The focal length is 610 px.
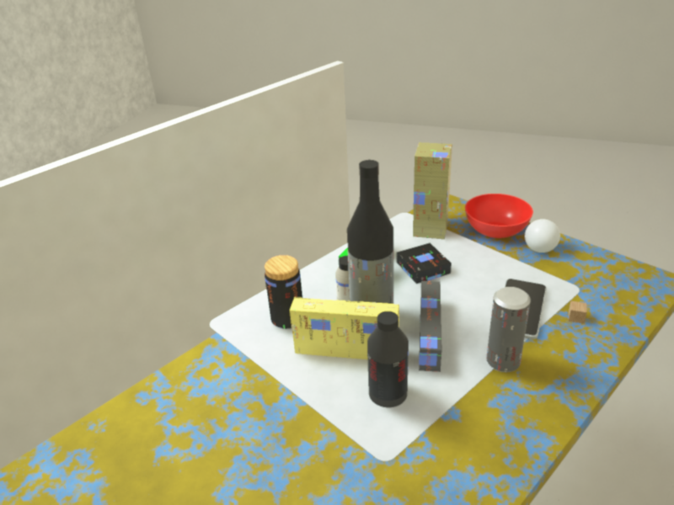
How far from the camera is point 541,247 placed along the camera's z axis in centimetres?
120.3

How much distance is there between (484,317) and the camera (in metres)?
1.074

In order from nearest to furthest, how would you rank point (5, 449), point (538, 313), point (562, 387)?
point (562, 387)
point (538, 313)
point (5, 449)

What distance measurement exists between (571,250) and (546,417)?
0.460 meters

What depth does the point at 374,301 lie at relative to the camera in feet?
3.343

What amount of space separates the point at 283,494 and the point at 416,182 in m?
0.670

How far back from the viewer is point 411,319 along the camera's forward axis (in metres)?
1.080

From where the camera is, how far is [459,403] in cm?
91.5

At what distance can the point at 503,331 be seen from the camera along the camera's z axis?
3.002 feet

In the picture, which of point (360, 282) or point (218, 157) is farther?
point (218, 157)

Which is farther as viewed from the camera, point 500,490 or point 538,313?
point 538,313

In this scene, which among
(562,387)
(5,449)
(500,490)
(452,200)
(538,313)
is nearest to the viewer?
(500,490)

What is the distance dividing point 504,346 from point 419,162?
17.06 inches

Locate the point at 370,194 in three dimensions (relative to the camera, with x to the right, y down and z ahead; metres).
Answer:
(0.051, -0.088, 0.933)

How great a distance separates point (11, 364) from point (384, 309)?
731 millimetres

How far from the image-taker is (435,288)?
1075 millimetres

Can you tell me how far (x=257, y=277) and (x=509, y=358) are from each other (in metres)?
0.797

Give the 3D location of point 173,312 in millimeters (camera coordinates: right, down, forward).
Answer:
(-377, 139, 1410)

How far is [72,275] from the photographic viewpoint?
1.188 metres

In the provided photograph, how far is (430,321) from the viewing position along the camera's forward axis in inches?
39.39

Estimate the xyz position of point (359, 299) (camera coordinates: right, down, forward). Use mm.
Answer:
(37, 78, 1025)

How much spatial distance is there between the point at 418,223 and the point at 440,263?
143mm
